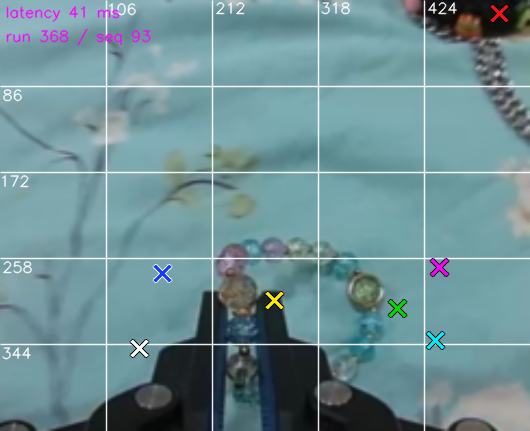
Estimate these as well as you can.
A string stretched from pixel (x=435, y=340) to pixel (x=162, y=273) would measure 10.6cm.
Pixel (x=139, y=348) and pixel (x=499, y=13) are 21.7cm apart.
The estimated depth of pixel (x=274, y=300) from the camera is 11.7cm.
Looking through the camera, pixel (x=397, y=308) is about 14.7cm away.
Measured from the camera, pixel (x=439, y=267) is 15.0cm away.
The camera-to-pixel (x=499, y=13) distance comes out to 18.7cm.
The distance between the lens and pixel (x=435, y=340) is 13.8cm.
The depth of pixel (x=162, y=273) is 18.2cm.
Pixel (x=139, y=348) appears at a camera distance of 16.7cm.
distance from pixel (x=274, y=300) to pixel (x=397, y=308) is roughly 5.2cm
